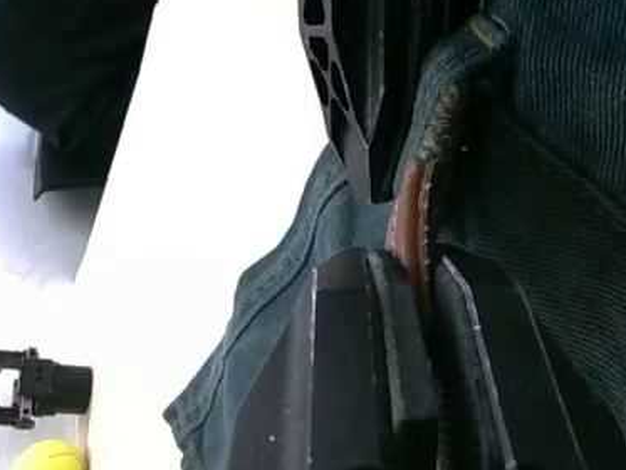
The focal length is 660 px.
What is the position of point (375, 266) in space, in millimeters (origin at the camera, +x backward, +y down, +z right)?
(-81, 4, 8)

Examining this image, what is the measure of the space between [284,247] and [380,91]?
0.158m

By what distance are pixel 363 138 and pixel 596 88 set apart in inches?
1.82

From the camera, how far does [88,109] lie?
91.9cm

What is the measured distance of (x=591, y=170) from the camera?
0.120 metres

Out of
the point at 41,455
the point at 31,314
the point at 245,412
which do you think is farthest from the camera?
the point at 31,314

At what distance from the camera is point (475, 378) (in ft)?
0.214

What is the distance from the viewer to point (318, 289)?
0.075 m

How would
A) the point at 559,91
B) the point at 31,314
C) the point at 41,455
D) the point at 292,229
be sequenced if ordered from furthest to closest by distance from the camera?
the point at 31,314 → the point at 41,455 → the point at 292,229 → the point at 559,91

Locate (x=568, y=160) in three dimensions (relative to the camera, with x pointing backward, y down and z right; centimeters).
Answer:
(-12.4, -1.4, 4.9)

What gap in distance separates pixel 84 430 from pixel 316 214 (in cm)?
53.3

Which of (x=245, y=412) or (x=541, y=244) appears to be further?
(x=541, y=244)

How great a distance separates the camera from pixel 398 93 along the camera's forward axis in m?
0.134

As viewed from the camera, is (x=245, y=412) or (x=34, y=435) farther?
(x=34, y=435)

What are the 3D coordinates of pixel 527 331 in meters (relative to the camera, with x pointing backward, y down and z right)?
(-0.069, 0.010, 0.023)

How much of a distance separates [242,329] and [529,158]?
0.198 meters

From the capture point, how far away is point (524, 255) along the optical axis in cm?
13.0

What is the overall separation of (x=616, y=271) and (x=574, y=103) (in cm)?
3.4

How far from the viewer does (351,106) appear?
136 mm

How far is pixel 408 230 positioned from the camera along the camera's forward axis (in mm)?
96

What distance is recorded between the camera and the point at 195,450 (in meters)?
0.343

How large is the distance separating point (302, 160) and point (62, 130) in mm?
722

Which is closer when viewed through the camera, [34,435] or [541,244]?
[541,244]
